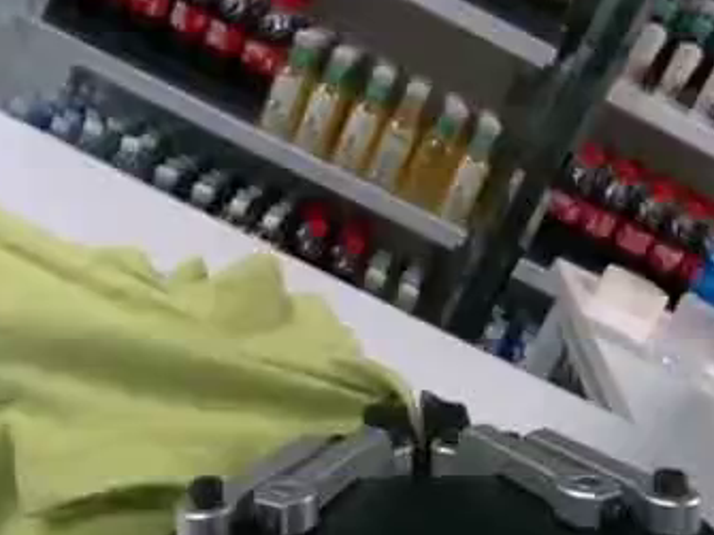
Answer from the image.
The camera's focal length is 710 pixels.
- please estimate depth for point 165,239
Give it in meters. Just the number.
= 0.51
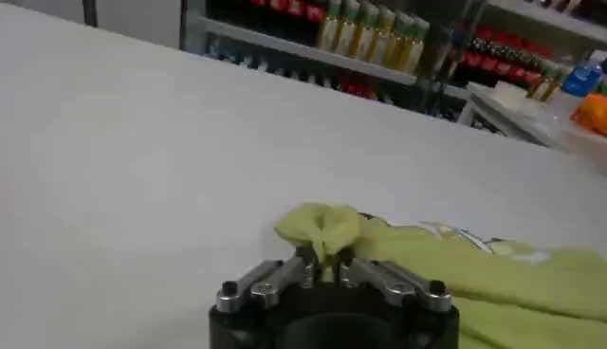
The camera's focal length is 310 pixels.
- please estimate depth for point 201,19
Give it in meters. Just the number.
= 1.17
